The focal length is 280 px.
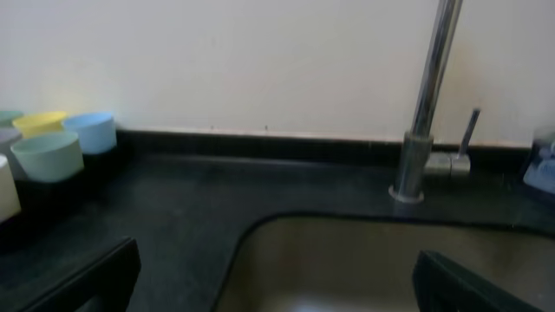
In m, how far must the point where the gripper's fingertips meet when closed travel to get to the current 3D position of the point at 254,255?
0.27

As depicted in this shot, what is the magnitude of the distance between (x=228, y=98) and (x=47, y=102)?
36.5 cm

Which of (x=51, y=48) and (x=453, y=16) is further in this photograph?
(x=51, y=48)

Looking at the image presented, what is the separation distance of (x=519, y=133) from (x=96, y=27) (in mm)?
732

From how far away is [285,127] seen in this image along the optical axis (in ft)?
1.69

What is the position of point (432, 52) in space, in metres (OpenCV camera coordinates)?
(0.187, -0.127, 0.338)

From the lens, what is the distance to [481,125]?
0.47 m

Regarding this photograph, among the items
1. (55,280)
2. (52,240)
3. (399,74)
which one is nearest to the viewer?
(55,280)

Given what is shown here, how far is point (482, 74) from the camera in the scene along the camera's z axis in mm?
441

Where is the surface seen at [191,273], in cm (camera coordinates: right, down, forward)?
(-9.1, 12.3, 30.4)

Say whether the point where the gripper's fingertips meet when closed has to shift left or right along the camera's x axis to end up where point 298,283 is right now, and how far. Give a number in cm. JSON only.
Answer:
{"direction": "right", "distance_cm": 2.5}

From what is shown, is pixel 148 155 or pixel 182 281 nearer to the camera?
pixel 182 281

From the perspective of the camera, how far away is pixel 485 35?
0.42 meters

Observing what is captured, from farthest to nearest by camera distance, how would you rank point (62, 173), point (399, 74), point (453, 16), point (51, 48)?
point (51, 48)
point (399, 74)
point (62, 173)
point (453, 16)

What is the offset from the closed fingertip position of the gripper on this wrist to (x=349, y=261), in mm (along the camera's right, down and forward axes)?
(87, 87, 239)

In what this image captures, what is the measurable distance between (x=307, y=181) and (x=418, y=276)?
37.5 centimetres

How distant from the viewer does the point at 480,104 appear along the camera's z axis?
460 mm

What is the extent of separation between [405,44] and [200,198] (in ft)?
1.28

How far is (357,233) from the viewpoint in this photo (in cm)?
38.0

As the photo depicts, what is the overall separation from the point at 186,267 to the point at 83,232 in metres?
0.16

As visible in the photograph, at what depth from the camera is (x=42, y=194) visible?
376 mm

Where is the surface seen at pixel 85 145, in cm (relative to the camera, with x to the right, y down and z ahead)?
(-31.7, -2.3, 46.9)

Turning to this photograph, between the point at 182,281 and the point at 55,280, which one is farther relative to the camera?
the point at 182,281

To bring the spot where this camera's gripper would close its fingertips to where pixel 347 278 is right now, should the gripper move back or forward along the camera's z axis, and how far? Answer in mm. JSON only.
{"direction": "forward", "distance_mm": 220}

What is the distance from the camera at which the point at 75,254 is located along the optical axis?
0.33 meters

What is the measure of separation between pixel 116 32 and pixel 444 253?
591 millimetres

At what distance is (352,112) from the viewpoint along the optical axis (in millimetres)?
487
